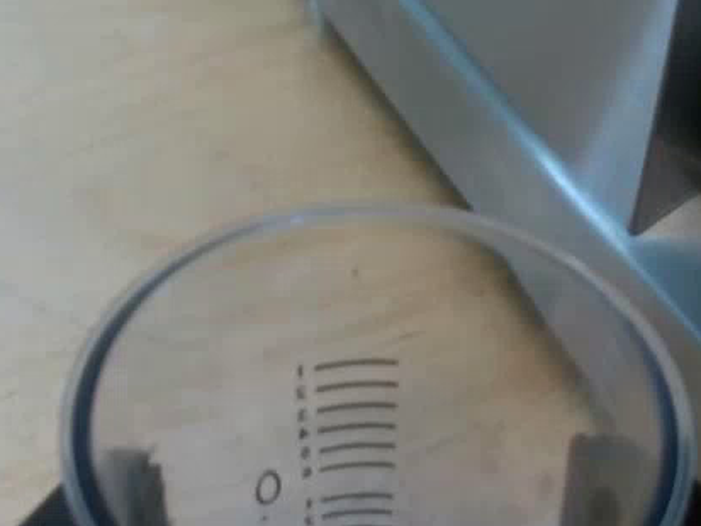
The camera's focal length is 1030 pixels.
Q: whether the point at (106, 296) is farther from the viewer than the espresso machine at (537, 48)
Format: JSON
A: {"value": true}
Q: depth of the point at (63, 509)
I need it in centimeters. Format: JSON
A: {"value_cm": 9.8}
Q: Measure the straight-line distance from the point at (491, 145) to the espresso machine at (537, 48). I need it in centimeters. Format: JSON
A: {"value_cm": 2.9}
